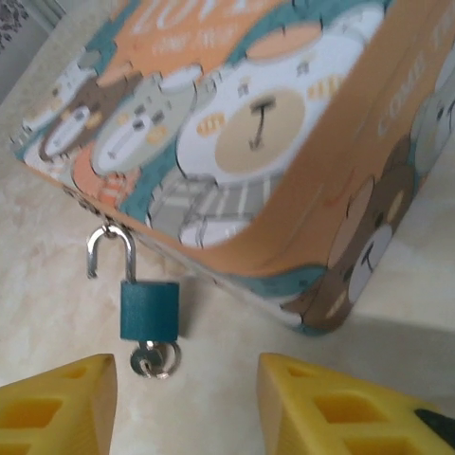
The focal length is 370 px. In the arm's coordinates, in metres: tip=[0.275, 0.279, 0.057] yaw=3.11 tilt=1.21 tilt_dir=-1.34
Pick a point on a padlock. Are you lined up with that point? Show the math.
Padlock: at (148, 302)
Going straight down, the gripper lands at: (270, 410)
Offset right in the picture ≈ -0.034 m
Offset up in the picture ≈ 0.040 m
Picture right, in the arm's axes = (cos(yaw), sin(yaw)) = (cos(3.11), sin(3.11)) = (-1.000, 0.032)
Picture up, in the arm's axes = (-sin(yaw), cos(yaw)) = (-0.032, -1.000)
Move = offset right × picture right + offset up × picture up = -0.034 × (-1.000, 0.032) + 0.040 × (-0.032, -1.000) = (0.033, -0.041) m
New position = tip + move = (0.275, 0.279) + (0.033, -0.041) = (0.308, 0.238) m
Distance to move = √(0.033² + (-0.041)²) = 0.053 m
Lined up (within 0.02 m)? 0.053 ≥ 0.02, so no
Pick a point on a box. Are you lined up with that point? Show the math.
Box: at (263, 137)
Going straight down, the gripper lands at: (270, 410)
Offset right in the picture ≈ 0.039 m
Offset up in the picture ≈ 0.039 m
Picture right, in the arm's axes = (cos(yaw), sin(yaw)) = (cos(3.11), sin(3.11)) = (-1.000, 0.032)
Picture up, in the arm's axes = (-sin(yaw), cos(yaw)) = (-0.032, -1.000)
Move = offset right × picture right + offset up × picture up = 0.039 × (-1.000, 0.032) + 0.039 × (-0.032, -1.000) = (-0.040, -0.038) m
New position = tip + move = (0.275, 0.279) + (-0.040, -0.038) = (0.235, 0.241) m
Distance to move = √((-0.040)² + (-0.038)²) = 0.055 m
Lined up (within 0.02 m)? 0.055 ≥ 0.02, so no
